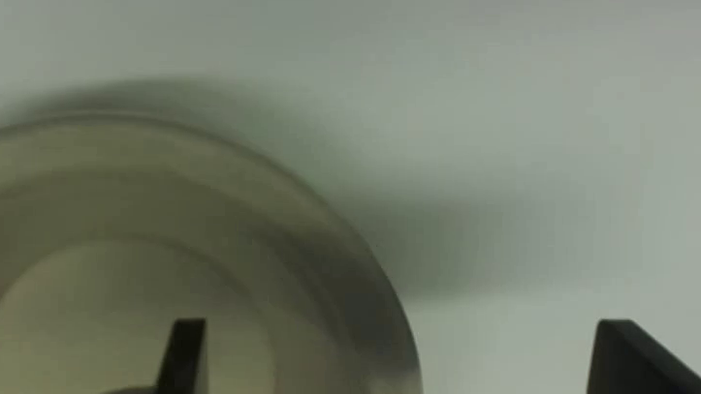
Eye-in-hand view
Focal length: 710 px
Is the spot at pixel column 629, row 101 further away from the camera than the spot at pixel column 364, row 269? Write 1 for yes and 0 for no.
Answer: 1
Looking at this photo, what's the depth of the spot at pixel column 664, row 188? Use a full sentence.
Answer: The spot at pixel column 664, row 188 appears at a camera distance of 0.229 m.
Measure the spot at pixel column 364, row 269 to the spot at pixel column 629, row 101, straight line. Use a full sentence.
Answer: The distance separating the spot at pixel column 364, row 269 and the spot at pixel column 629, row 101 is roughly 0.095 m.
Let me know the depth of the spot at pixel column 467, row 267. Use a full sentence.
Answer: The camera's distance to the spot at pixel column 467, row 267 comes out to 0.221 m.
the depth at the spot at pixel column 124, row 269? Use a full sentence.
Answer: From the viewpoint of this photo, the spot at pixel column 124, row 269 is 0.196 m away.
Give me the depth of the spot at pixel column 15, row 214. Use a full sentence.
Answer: Relative to the camera, the spot at pixel column 15, row 214 sits at a depth of 0.180 m.
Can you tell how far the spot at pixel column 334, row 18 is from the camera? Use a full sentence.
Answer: The z-distance from the camera to the spot at pixel column 334, row 18 is 0.205 m.
